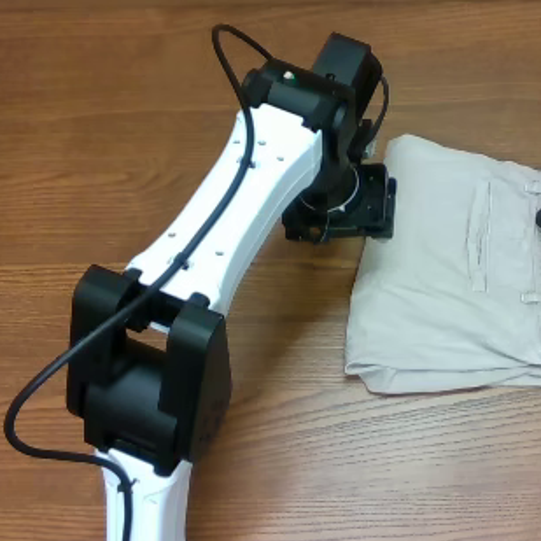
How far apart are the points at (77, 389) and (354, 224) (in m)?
0.322
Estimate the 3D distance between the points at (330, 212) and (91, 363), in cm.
30.2
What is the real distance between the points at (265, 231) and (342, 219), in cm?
20.0
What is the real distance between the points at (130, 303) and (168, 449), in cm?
9.7
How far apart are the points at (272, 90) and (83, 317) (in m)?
0.223
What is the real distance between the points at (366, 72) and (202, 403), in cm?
34.5
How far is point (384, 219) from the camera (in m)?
0.757
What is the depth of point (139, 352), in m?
0.533
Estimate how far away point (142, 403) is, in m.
0.513
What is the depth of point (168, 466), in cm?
52.8
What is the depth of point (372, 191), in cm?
76.8
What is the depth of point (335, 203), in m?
0.735
